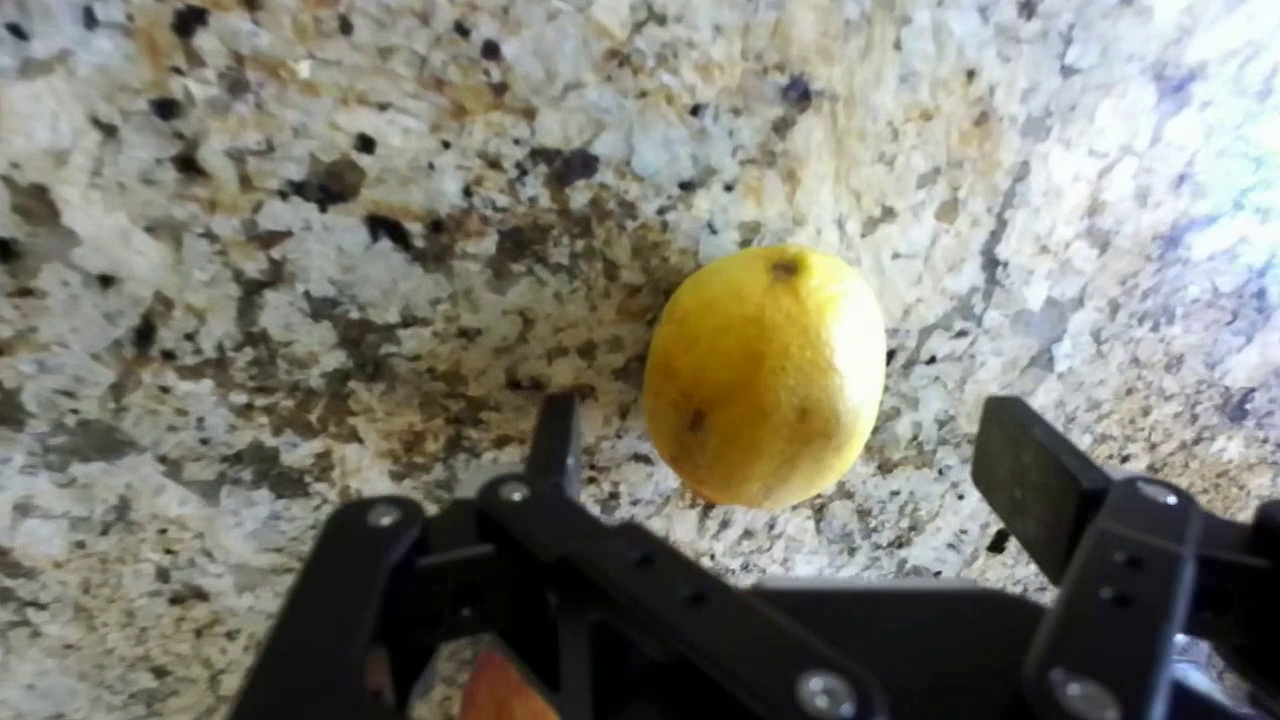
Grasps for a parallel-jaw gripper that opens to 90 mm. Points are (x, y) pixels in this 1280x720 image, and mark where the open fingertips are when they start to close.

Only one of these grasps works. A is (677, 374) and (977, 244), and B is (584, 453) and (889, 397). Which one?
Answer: B

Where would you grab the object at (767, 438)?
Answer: [[613, 453], [894, 257]]

